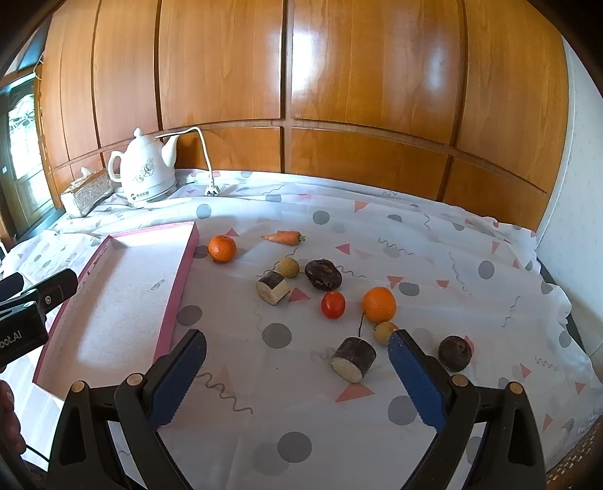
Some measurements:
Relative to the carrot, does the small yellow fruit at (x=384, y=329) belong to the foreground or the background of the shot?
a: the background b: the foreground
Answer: b
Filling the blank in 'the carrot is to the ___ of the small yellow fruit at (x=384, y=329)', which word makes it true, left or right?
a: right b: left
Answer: b
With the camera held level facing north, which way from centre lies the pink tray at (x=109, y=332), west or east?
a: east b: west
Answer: b
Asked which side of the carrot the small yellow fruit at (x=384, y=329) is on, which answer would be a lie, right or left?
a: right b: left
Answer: b
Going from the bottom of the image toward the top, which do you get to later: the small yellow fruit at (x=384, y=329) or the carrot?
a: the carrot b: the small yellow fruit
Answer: a
